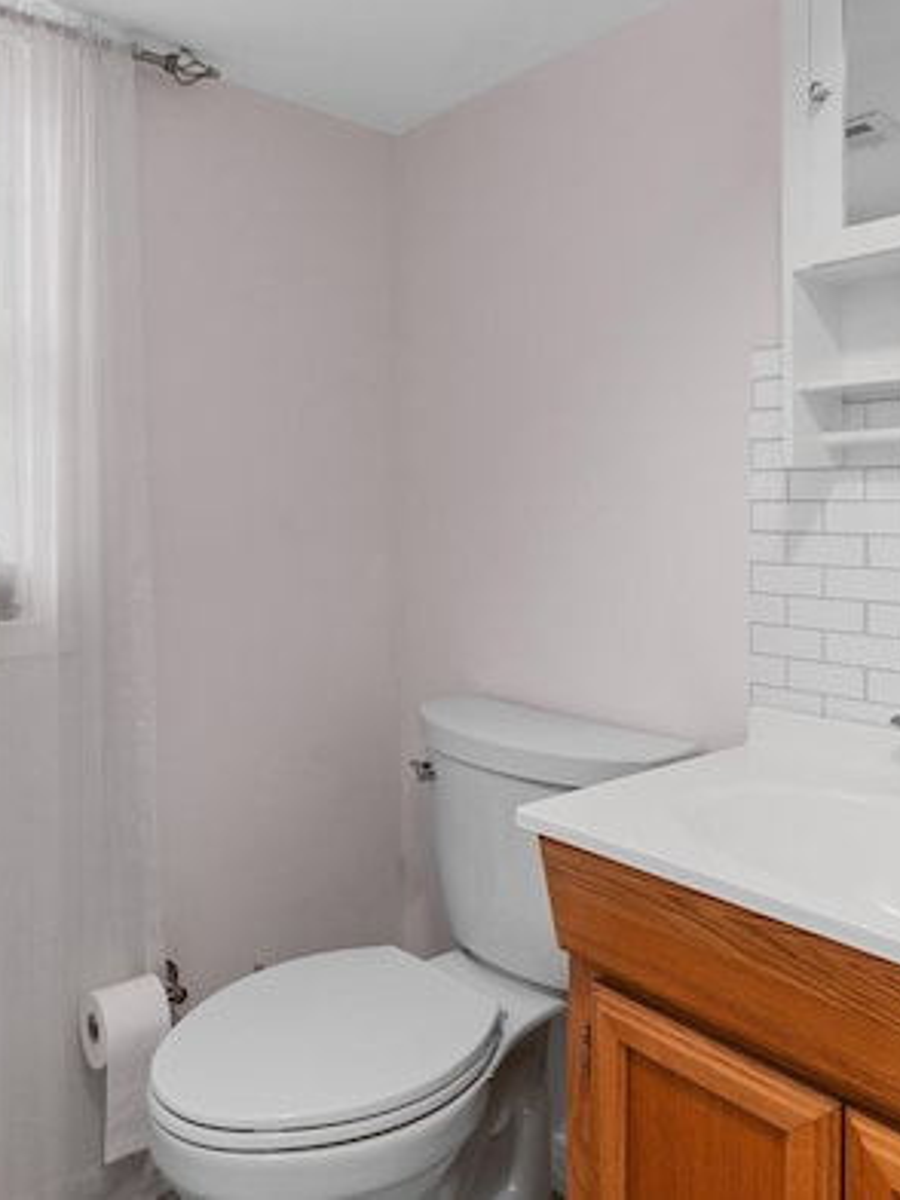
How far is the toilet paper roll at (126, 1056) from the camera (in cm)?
171.4
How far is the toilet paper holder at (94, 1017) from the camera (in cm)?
185.6
